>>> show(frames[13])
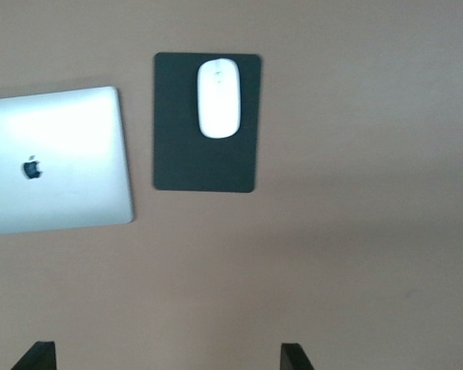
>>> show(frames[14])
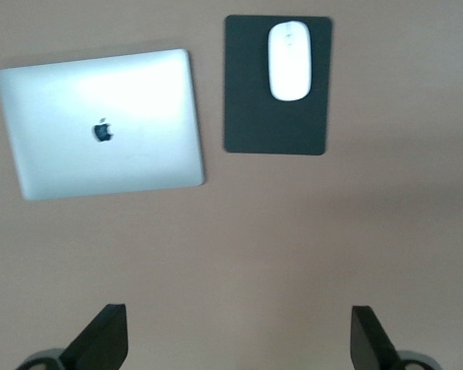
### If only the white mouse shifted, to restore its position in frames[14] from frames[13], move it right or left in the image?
right

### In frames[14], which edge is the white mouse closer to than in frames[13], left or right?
right

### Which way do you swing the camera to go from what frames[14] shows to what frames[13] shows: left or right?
right

